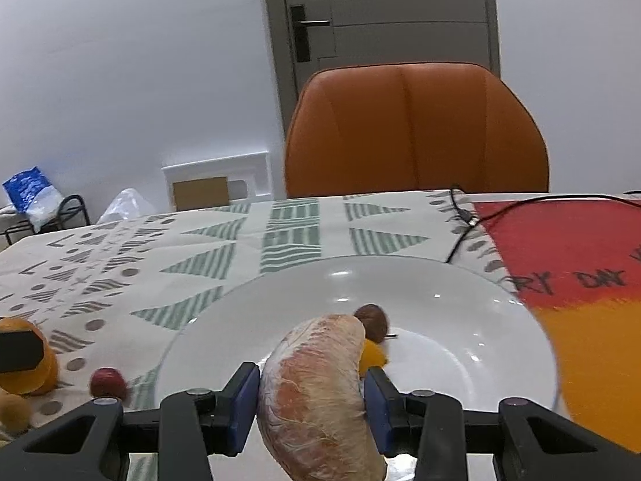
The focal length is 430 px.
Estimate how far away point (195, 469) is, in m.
0.064
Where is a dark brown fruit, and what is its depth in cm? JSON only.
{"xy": [377, 322], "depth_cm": 25.4}
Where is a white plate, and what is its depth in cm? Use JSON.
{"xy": [470, 343], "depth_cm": 23.4}
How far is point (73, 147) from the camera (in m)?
1.696
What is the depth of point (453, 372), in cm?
22.6
